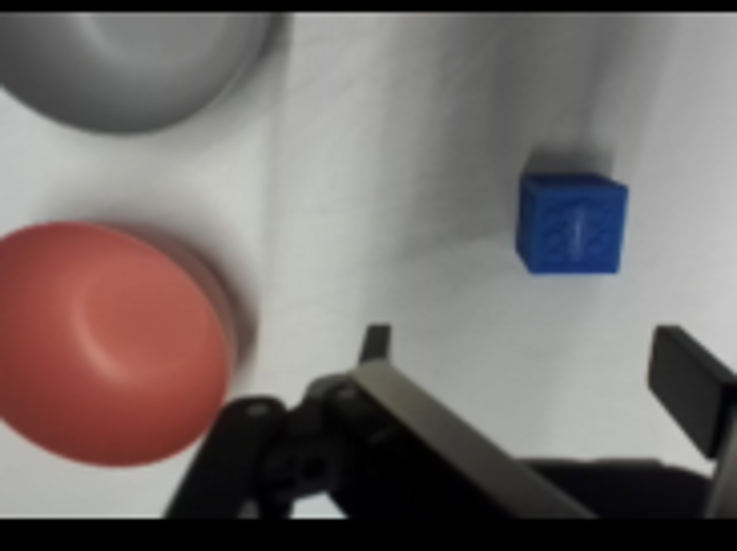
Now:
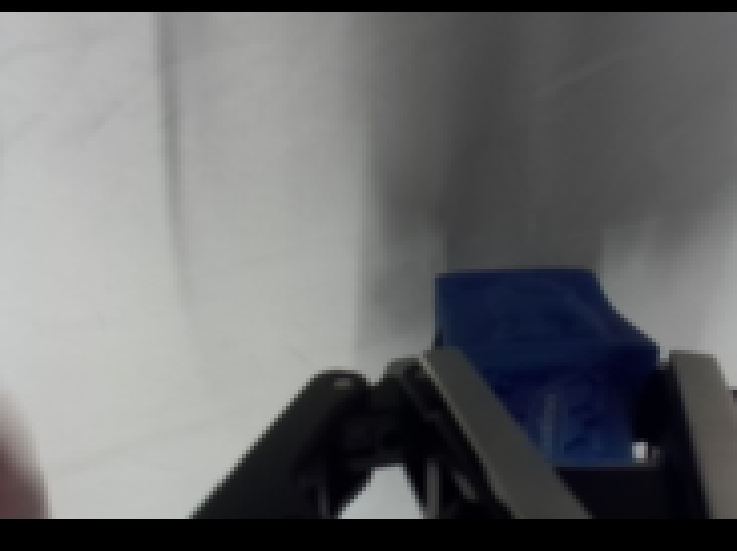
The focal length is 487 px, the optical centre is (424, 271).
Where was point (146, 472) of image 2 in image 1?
[329, 313]
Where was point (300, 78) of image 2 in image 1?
[468, 68]
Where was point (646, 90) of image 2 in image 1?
[658, 88]
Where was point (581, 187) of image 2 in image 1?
[619, 141]
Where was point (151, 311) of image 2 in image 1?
[354, 203]
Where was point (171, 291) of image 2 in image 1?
[369, 191]
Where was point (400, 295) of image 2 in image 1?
[507, 201]
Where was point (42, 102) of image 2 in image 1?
[317, 72]
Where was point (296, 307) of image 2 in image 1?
[443, 205]
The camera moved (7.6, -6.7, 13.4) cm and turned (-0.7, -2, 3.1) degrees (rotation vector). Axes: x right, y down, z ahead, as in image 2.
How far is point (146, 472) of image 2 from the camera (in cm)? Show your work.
Match in image 1: (329, 313)
Lens distortion: small
Without the rotation = (329, 313) rotated by (0.7, 2, -3.1) degrees = (349, 311)
Shift in x = 349 - 146 = 203 px
Pixels from centre = 349 - 424 = -75 px
Depth = (focal length * move right - pixels from centre * move ahead) / shift = (487 * 7.6 - (-75) * 13.4) / 203 = (3701.2 - (-1005)) / 203 = 4706.2 / 203 = 23.2 cm
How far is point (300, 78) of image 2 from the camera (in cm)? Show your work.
Match in image 1: (468, 68)
Lens distortion: small
Without the rotation = (468, 68) rotated by (0.7, 2, -3.1) degrees = (474, 58)
Shift in x = 474 - 300 = 174 px
Pixels from centre = 474 - 424 = 50 px
Depth = (focal length * move right - pixels from centre * move ahead) / shift = (487 * 7.6 - 50 * 13.4) / 174 = (3701.2 - 670) / 174 = 3031.2 / 174 = 17.4 cm
